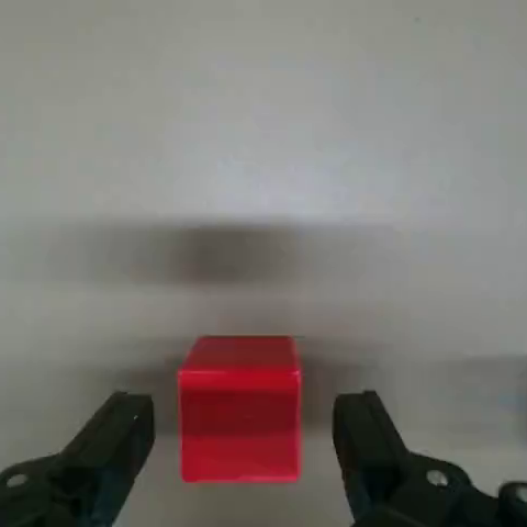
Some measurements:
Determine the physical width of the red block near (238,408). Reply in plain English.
To grasp the red block near (238,408), the gripper must open about 4.9 centimetres.
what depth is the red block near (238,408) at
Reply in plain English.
Measured from the camera, the red block near (238,408) is 17.0 centimetres away.
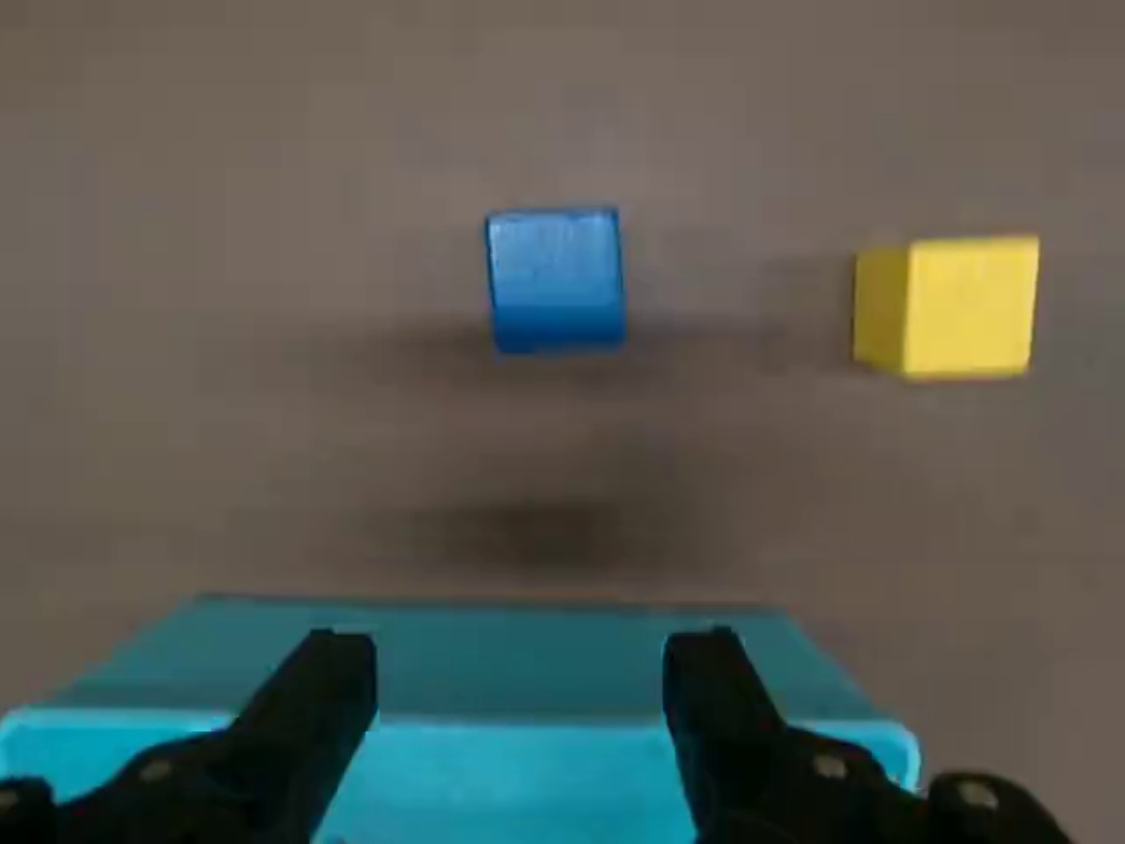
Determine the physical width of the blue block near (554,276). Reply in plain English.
To grasp the blue block near (554,276), the gripper must open about 5.1 centimetres.
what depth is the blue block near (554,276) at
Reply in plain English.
Measured from the camera, the blue block near (554,276) is 24.9 centimetres away.
